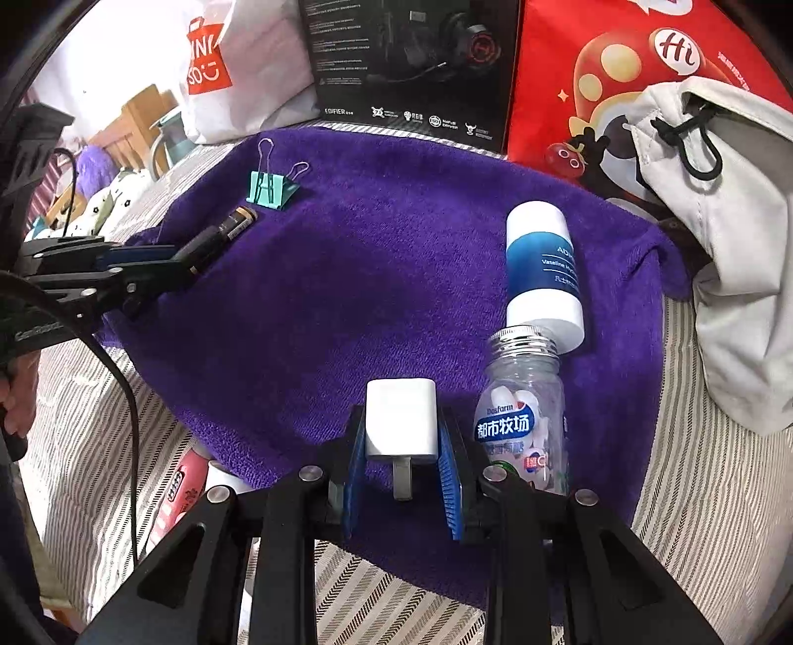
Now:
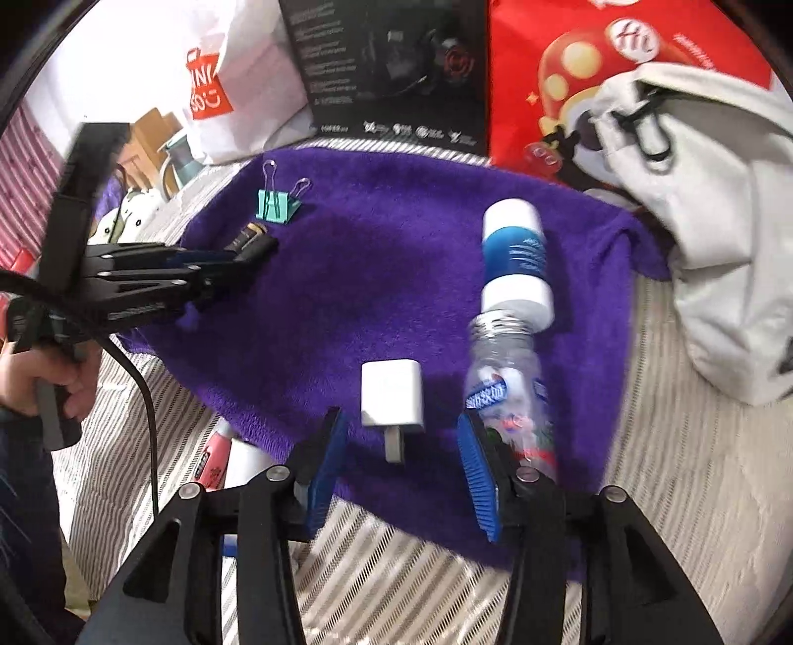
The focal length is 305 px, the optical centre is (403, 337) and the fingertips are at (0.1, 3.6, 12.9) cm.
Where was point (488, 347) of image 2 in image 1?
[509, 367]
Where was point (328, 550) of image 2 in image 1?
[323, 585]
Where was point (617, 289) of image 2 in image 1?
[645, 309]
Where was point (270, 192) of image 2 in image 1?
[264, 173]
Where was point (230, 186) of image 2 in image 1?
[220, 166]
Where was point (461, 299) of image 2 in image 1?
[478, 310]
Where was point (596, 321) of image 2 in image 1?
[621, 342]
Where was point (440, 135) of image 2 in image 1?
[454, 126]
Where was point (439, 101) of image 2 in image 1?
[456, 91]
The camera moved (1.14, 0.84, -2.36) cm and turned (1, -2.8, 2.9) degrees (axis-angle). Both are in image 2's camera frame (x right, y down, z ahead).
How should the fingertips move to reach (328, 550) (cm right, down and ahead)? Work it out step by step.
Same point in image 1: (323, 585)
Lens distortion: too large to triangulate
Depth by eye ≈ 12.2 cm
Right of the camera ≈ -3.8 cm
Down from the camera ≈ 10.7 cm
Offset = (right, down, depth) - fingertips = (-3.8, 10.7, 12.2) - (0.1, 3.6, 12.9) = (-3.9, 7.1, -0.7) cm
Would closing now pinch that exact spot? no
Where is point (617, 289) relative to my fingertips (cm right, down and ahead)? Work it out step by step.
Same point in image 1: (645, 309)
Lens distortion: too large to triangulate
Depth by eye ≈ 13.2 cm
Right of the camera ≈ 11.4 cm
Down from the camera ≈ -2.5 cm
Offset = (right, down, depth) - fingertips = (11.4, -2.5, 13.2) - (0.1, 3.6, 12.9) = (11.3, -6.1, 0.3) cm
Would closing now pinch that exact spot? no
